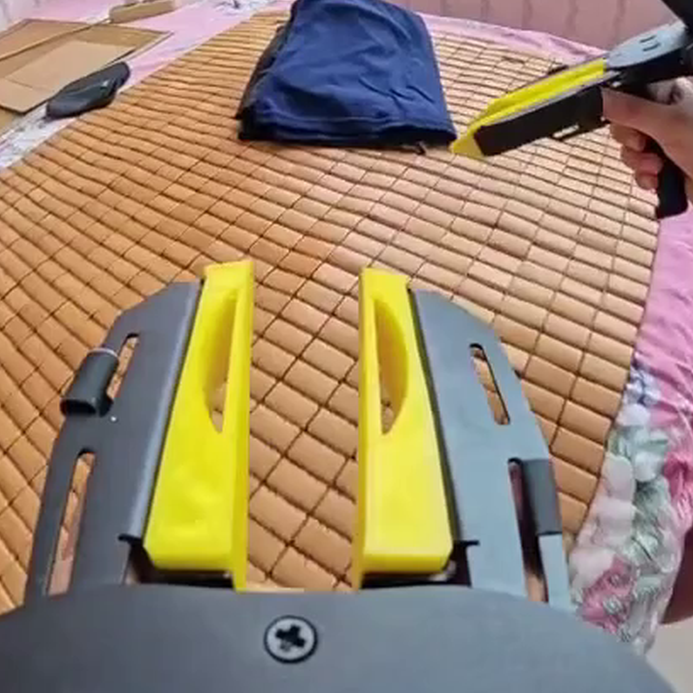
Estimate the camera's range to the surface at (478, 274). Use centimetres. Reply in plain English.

The depth of the surface at (478, 274) is 44.1 centimetres.

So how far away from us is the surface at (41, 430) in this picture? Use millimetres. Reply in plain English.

The camera sees the surface at (41, 430) at a depth of 369 millimetres.

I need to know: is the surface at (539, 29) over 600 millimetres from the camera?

yes

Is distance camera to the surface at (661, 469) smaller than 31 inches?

yes

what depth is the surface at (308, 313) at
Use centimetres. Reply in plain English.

In this image, the depth of the surface at (308, 313) is roughly 42.8 centimetres.

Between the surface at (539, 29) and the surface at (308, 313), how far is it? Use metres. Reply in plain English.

distance from the surface at (308, 313) to the surface at (539, 29) is roughly 1.393 metres

